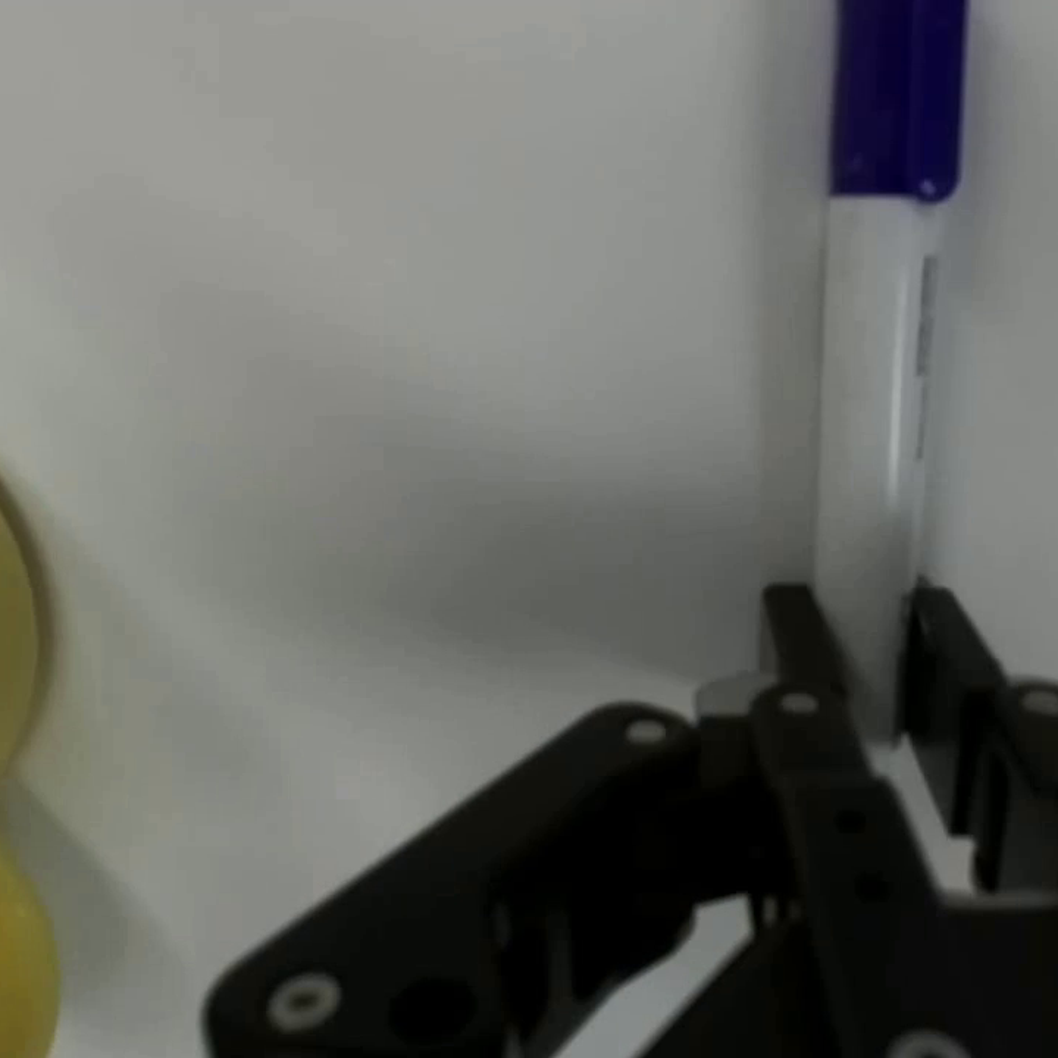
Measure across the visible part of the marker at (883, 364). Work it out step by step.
Actual size ≈ 1.5 cm
Endpoints: (821, 361), (930, 367)
Apparent size = √((930 - 821)² + (367 - 361)²) = 109 px
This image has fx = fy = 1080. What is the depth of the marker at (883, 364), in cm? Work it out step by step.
Depth = focal length × actual size / apparent size = 1080 × 1.5 / 109 = 14.9 cm
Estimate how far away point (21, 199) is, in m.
0.158
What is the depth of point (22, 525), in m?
0.171
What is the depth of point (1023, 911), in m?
0.096
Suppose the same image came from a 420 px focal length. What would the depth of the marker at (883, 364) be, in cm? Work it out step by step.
Depth = focal length × actual size / apparent size = 420 × 1.5 / 109 = 5.8 cm
